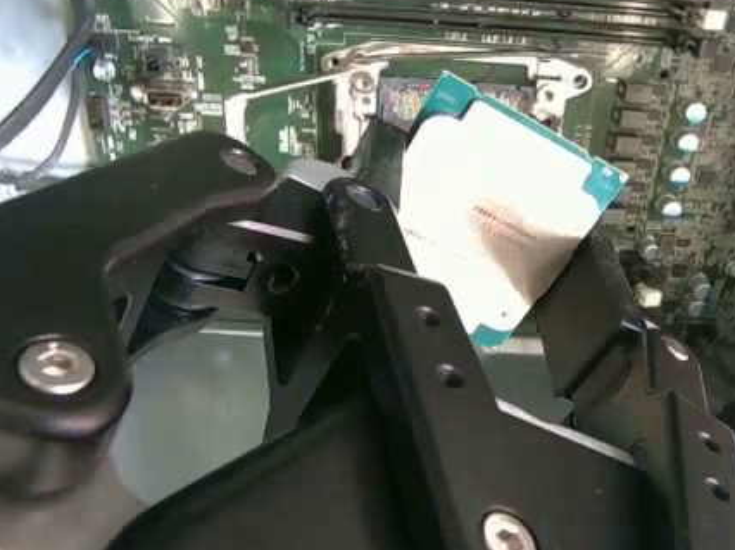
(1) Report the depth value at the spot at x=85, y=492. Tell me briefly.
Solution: 6.5 cm or so.
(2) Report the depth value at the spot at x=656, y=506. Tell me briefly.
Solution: 8.1 cm or so.
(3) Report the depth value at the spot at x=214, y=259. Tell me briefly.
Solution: 10.5 cm or so.
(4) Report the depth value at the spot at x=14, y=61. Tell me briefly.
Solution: 28.6 cm or so.
